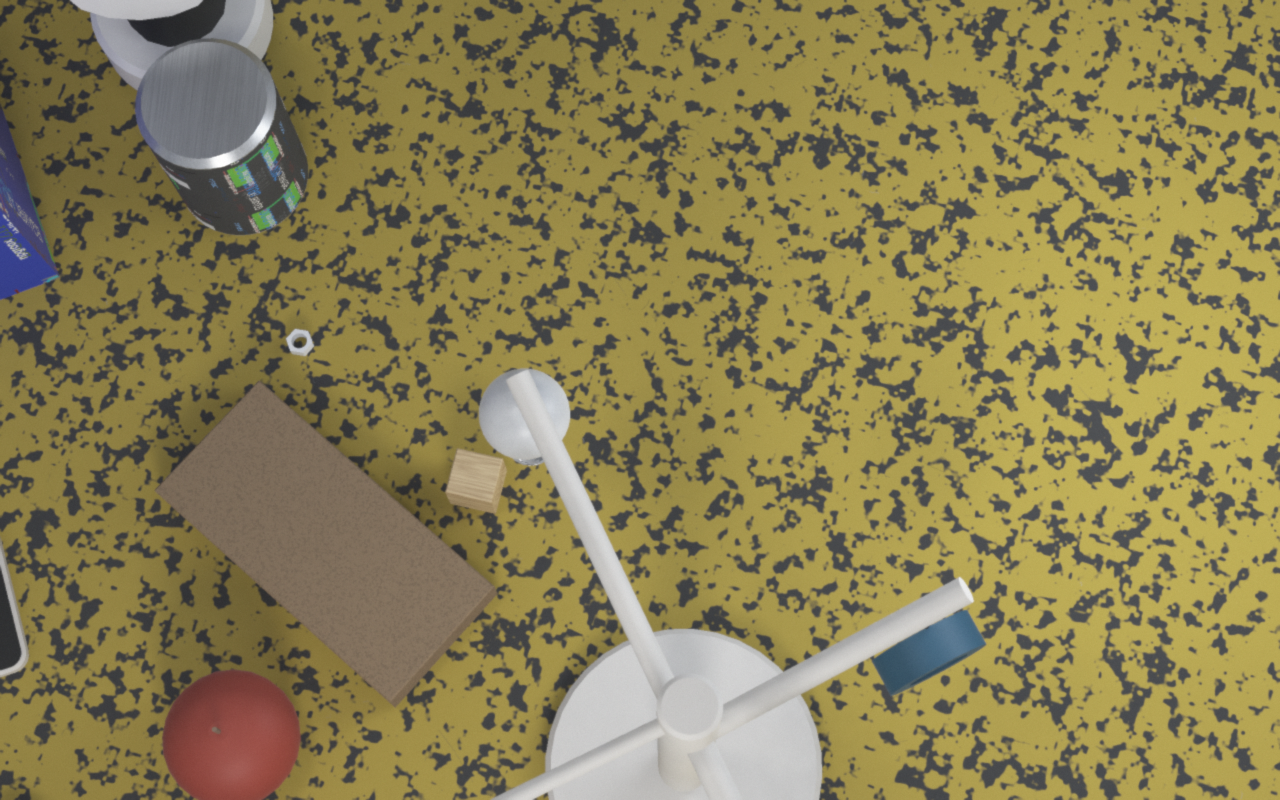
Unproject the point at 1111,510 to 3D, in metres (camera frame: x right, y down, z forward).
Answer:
(0.258, 0.060, 1.123)

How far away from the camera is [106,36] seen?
45.89 inches

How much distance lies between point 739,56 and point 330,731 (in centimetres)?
44.9

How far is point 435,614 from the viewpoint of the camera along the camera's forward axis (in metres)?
1.087

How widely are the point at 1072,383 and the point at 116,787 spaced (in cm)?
56.3

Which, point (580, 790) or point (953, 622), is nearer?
point (953, 622)

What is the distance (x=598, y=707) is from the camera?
42.69 inches

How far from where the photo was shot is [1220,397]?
113.9 cm

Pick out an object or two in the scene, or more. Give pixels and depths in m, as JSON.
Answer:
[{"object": "nut", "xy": [295, 336], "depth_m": 1.150}]

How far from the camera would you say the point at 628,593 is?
92.0 centimetres

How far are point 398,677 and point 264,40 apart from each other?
1.248ft

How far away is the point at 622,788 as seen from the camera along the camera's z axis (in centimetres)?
107.3

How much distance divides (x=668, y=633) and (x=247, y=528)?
0.762ft

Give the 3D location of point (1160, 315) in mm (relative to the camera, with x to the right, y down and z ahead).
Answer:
(292, -47, 1152)

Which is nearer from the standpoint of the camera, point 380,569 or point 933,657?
point 933,657

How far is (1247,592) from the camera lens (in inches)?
43.72

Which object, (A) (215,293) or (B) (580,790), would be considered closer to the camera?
(B) (580,790)

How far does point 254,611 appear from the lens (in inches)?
43.85
